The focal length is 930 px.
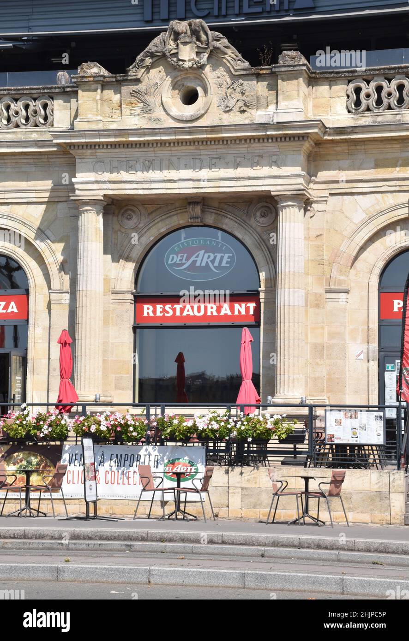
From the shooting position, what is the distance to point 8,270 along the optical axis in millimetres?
26781

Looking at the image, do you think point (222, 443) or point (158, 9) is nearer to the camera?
point (222, 443)

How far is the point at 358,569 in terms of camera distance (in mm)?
12688

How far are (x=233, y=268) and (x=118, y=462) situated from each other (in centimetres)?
793

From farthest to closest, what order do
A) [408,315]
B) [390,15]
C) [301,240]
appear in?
[390,15] → [301,240] → [408,315]

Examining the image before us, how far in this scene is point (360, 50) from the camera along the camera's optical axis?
29.3 meters

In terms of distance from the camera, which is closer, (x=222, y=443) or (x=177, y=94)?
(x=222, y=443)

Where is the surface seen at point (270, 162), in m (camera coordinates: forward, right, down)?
(23.97, 1.69, -4.07)

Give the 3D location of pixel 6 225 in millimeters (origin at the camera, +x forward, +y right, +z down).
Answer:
(26375, -5600, -2699)

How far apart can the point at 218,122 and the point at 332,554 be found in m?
13.8

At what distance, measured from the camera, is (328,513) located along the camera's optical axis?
17500 millimetres

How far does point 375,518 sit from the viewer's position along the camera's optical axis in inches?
707

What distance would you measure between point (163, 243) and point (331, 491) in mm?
10782

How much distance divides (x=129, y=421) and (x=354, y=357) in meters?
7.23

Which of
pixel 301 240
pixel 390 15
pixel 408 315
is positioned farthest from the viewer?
pixel 390 15

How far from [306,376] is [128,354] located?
488 centimetres

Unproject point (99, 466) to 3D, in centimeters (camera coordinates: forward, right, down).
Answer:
(1925, -216, 302)

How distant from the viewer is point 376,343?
2420 centimetres

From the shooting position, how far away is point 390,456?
66.1 feet

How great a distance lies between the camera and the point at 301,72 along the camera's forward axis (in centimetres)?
2391

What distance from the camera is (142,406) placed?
20578mm

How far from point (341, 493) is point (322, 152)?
1021 cm

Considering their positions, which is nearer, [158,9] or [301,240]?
[301,240]
